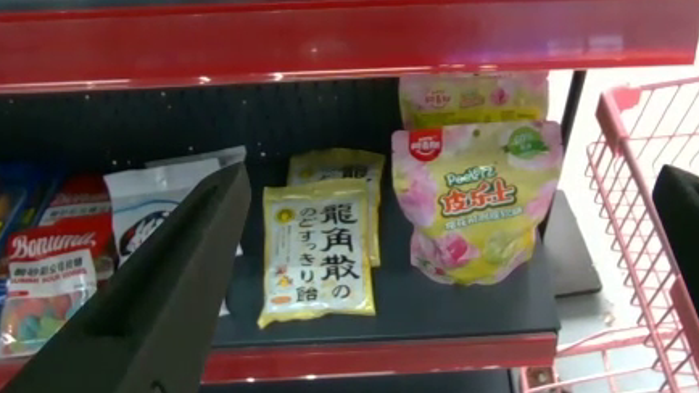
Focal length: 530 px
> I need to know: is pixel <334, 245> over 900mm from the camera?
No
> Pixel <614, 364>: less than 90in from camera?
Yes
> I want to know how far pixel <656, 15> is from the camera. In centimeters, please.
Close to 25.8cm.
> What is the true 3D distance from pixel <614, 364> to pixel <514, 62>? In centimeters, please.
About 99.0cm apart.
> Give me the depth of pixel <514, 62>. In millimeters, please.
274mm, roughly.
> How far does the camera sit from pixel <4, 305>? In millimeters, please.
I'd say 666mm.
